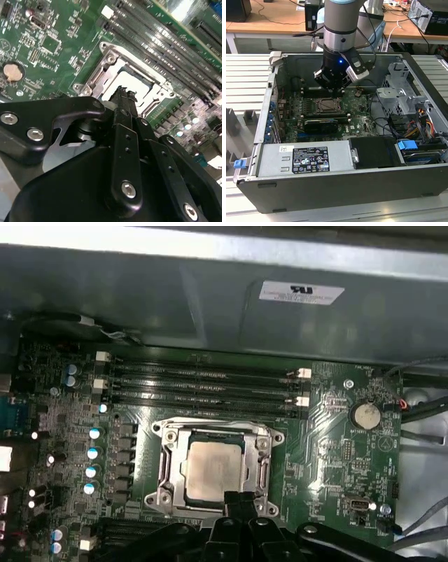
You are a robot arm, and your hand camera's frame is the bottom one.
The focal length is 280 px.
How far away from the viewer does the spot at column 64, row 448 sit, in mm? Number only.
213
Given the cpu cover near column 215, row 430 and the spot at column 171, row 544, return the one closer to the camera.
spot at column 171, row 544
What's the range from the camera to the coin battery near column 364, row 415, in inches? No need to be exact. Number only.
8
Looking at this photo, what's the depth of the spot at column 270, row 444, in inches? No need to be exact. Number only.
8
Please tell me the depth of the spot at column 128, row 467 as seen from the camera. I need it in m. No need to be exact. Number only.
0.21
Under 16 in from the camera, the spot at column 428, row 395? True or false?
true
